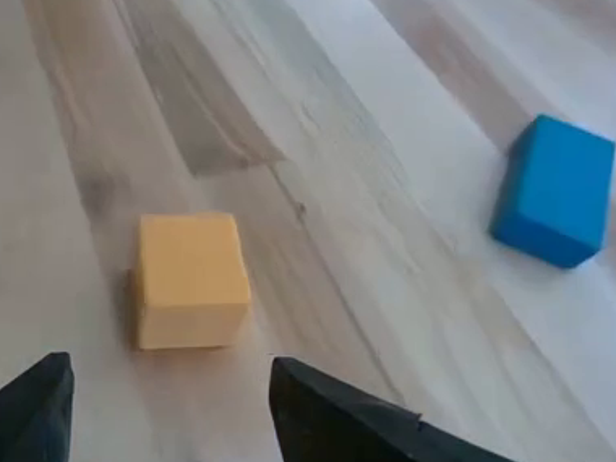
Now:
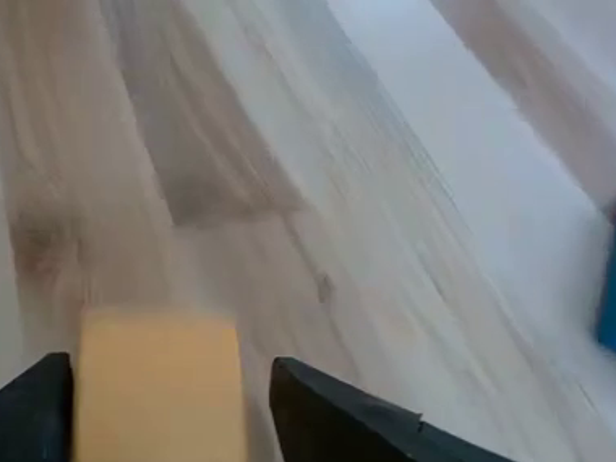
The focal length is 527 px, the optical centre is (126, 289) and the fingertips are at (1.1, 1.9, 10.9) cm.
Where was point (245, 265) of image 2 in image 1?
[244, 199]
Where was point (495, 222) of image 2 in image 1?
[423, 162]
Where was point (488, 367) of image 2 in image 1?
[416, 255]
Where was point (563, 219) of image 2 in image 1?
[473, 158]
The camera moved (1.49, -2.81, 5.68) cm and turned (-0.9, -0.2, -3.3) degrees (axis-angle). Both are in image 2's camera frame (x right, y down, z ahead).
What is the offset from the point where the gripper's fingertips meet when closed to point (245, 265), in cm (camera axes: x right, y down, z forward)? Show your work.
Same point in image 1: (244, 199)
Lens distortion: small
Corrected for the turn = (244, 199) rotated by (0.9, 0.2, 3.3) degrees = (251, 197)
Disparity in y = 197 - 265 = -68 px
Pixels from centre = 197 - 289 = -92 px
Depth = (focal length · move down - pixels from centre · move ahead) / disparity = (527 · (-2.81) - (-92) · 5.68) / (-68) = (-1480.87 - (-522.56)) / (-68) = -958.31 / (-68) = 14.1 cm
Right of the camera = (x - centre x) · depth / focal length = (245 - 126) · 14.1 / 527 = 3.2 cm
Down from the camera = (y - centre y) · depth / focal length = (265 - 289) · 14.1 / 527 = -0.6 cm
From the fingertips = (right, down, depth) - fingertips = (3.2, -0.6, 14.1) - (1.1, 1.9, 10.9) = (2.1, -2.5, 3.2) cm
Between the fingers? no
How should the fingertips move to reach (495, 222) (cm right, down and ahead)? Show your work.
Same point in image 1: (423, 162)
Lens distortion: small
Corrected for the turn = (423, 162) rotated by (0.9, 0.2, 3.3) degrees = (434, 170)
Disparity in x = 434 - 495 = -61 px
Pixels from centre = 434 - 126 = 308 px
Depth = (focal length · move right - pixels from centre · move ahead) / disparity = (527 · 1.49 - 308 · 5.68) / (-61) = (785.23 - 1749.44) / (-61) = -964.21 / (-61) = 15.8 cm
Right of the camera = (x - centre x) · depth / focal length = (495 - 126) · 15.8 / 527 = 11.1 cm
Down from the camera = (y - centre y) · depth / focal length = (222 - 289) · 15.8 / 527 = -2.0 cm
From the fingertips = (right, down, depth) - fingertips = (11.1, -2.0, 15.8) - (1.1, 1.9, 10.9) = (10.0, -3.9, 4.9) cm
Between the fingers? no
